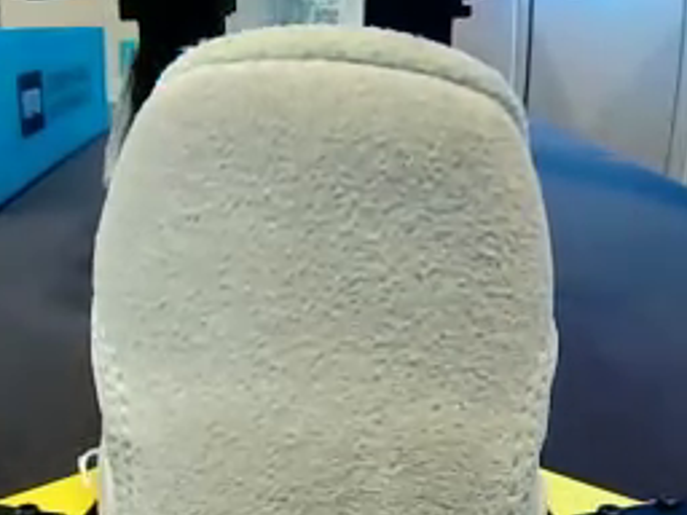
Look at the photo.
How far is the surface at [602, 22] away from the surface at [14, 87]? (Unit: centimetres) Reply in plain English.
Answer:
Going straight from the surface at [602, 22] to the surface at [14, 87] covers 225.9 cm.
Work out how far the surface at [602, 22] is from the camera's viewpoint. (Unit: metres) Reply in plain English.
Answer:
The surface at [602, 22] lies at roughly 2.021 m from the camera.
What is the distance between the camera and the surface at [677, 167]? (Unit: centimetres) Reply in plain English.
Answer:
The surface at [677, 167] sits 228.9 cm from the camera.
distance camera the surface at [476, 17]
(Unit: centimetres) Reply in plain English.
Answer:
Looking through the camera, the surface at [476, 17] is about 203.6 cm away.
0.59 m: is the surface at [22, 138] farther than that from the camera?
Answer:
No
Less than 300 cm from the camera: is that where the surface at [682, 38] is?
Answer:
Yes
